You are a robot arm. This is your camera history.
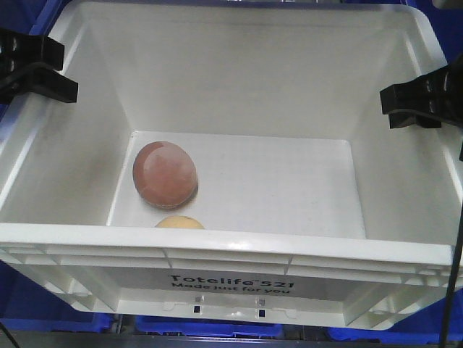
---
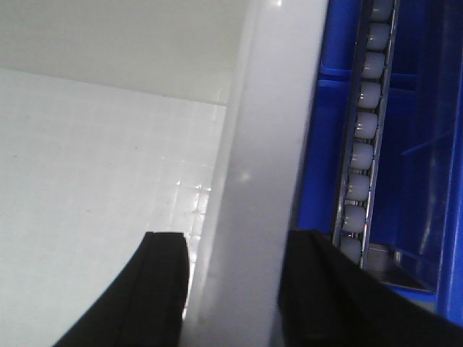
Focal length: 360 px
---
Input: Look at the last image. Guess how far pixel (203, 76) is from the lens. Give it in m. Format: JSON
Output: {"estimate_m": 0.266}
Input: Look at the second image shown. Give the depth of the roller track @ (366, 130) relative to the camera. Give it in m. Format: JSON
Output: {"estimate_m": 0.377}
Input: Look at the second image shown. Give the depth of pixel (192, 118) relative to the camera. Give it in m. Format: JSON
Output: {"estimate_m": 0.316}
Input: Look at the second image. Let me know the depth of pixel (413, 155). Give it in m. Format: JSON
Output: {"estimate_m": 0.387}
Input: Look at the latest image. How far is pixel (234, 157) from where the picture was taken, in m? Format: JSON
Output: {"estimate_m": 0.094}
